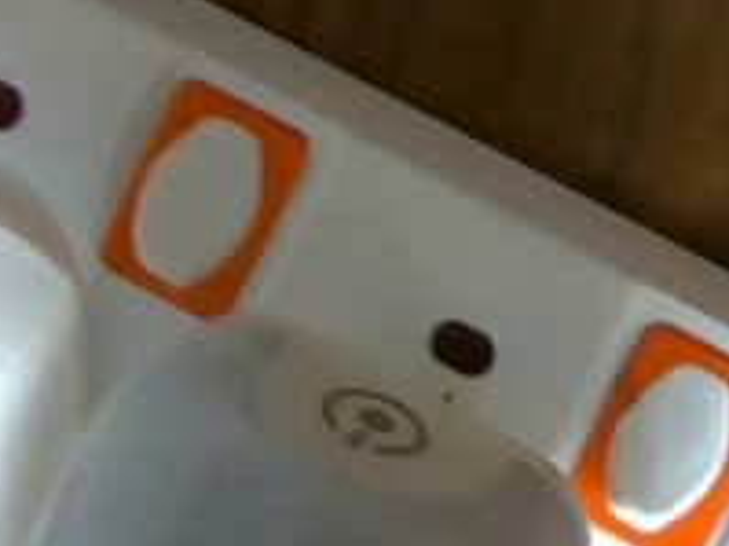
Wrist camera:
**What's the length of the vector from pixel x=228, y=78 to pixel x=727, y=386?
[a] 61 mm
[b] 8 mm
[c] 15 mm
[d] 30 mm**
a

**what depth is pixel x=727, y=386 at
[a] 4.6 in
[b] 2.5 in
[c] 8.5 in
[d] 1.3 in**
a

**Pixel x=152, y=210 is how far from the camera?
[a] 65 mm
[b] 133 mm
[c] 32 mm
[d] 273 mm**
b

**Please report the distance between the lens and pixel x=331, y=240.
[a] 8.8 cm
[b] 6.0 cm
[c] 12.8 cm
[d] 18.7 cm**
c

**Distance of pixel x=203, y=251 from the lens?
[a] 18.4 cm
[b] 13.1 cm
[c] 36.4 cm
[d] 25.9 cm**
b

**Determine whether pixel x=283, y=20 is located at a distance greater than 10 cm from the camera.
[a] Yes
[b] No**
a

